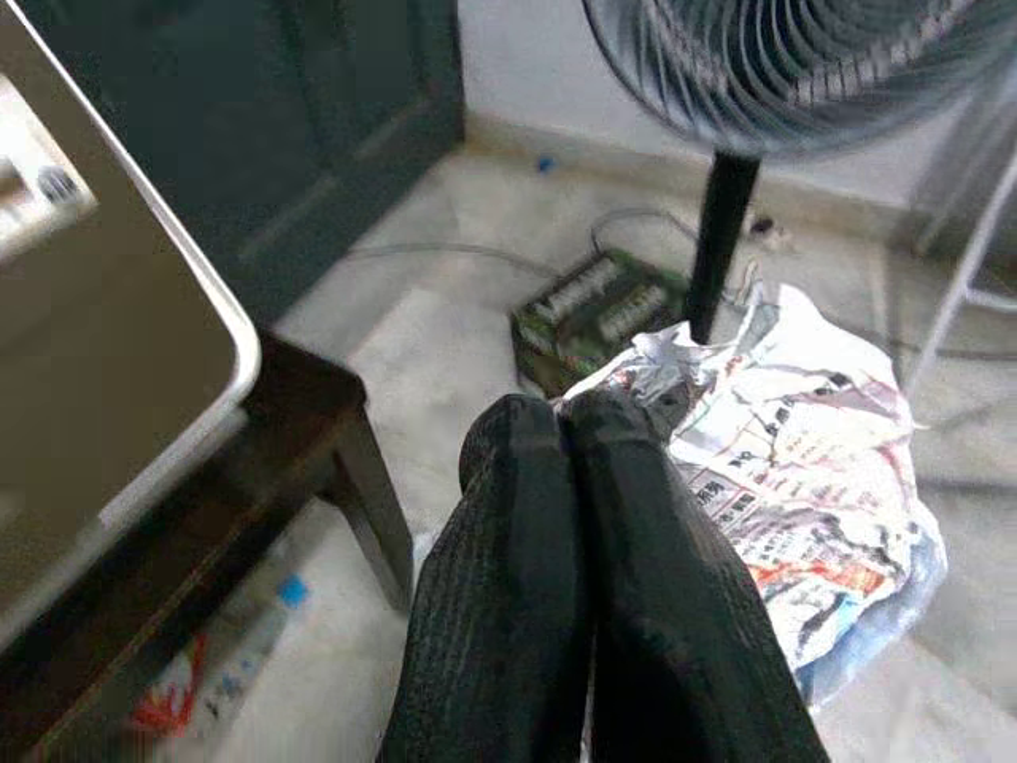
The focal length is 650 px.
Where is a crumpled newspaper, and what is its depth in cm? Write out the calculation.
Position in the image: (795, 431)
Endpoints: (702, 346), (917, 618)
Apparent size = √((917 − 702)² + (618 − 346)²) = 347 px
Real size ≈ 6.3 cm
Distance from the camera = focal length × real size / apparent size = 650 × 6.3 / 347 = 11.8 cm
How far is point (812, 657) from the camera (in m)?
0.111
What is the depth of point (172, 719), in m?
0.697
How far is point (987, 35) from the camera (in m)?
0.333
